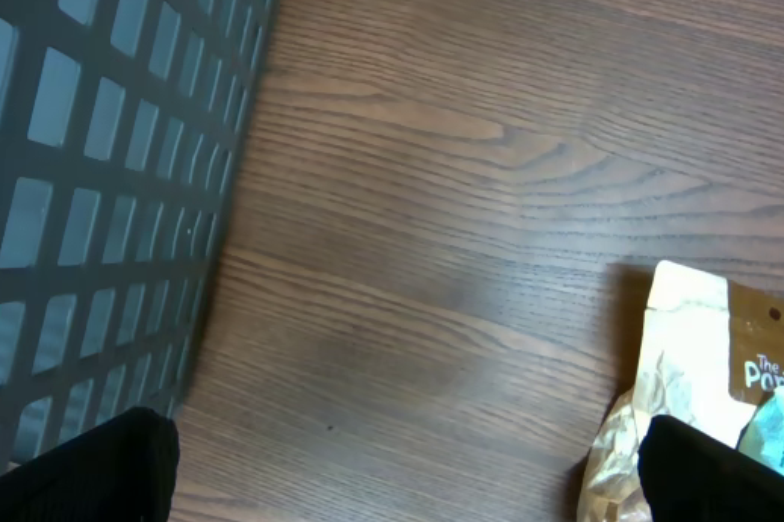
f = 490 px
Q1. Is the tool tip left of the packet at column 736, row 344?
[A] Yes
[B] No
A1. [A] Yes

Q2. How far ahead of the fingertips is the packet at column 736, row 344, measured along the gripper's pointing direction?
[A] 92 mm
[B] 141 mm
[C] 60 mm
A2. [B] 141 mm

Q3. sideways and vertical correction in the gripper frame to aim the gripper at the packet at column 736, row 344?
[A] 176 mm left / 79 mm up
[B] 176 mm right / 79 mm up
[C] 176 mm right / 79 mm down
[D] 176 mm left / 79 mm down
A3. [C] 176 mm right / 79 mm down

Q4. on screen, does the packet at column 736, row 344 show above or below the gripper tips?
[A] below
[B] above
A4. [B] above

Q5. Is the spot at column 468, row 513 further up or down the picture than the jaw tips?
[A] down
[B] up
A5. [A] down

